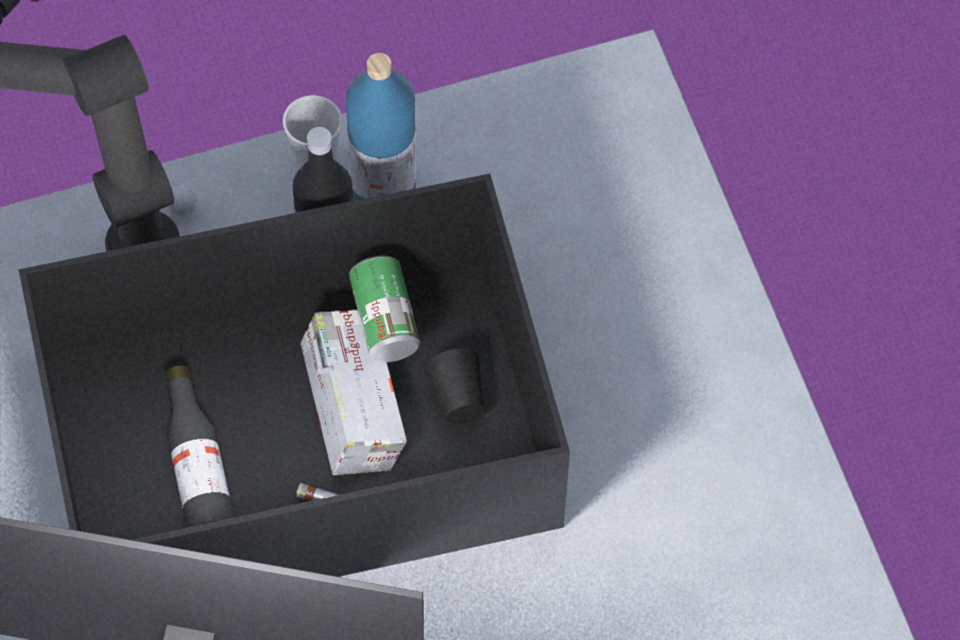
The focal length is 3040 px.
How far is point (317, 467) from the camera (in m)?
3.862
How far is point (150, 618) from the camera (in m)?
3.455
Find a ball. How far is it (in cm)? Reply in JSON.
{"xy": [183, 200], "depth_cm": 400.8}
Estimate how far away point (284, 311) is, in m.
3.969
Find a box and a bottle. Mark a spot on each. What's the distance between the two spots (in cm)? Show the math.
Box: pixel (352, 396), depth ≈ 381.2 cm
Bottle: pixel (381, 130), depth ≈ 384.4 cm
Gap across the image ≈ 33.8 cm
Depth gap = 384.4 - 381.2 = 3.2 cm
Total distance = √(gap across the image² + depth gap²) = √(33.8² + 3.2²) = 34.0 cm
